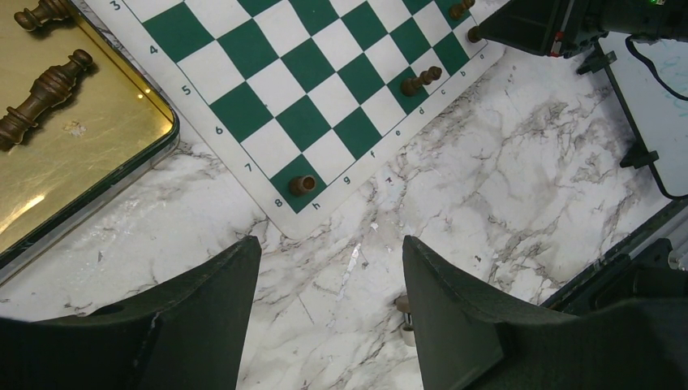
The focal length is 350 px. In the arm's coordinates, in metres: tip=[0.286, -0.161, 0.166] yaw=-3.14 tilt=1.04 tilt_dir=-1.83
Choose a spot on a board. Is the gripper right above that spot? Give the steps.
Board: at (280, 72)
Where the gripper would land: (263, 241)
Offset right in the picture ≈ 0.009 m
Offset up in the picture ≈ 0.142 m
Picture right, in the arm's axes = (cos(yaw), sin(yaw)) = (cos(-3.14), sin(-3.14)) = (-1.000, -0.002)
Picture up, in the arm's axes = (-sin(yaw), cos(yaw)) = (0.002, -1.000)
Move = offset right × picture right + offset up × picture up = 0.009 × (-1.000, -0.002) + 0.142 × (0.002, -1.000) = (-0.009, -0.142) m
Target = tip + move = (0.286, -0.161) + (-0.009, -0.142) = (0.277, -0.303) m
Length of the move = √((-0.009)² + (-0.142)²) = 0.142 m
Lined up (within 0.02 m)? 0.142 ≥ 0.02, so no
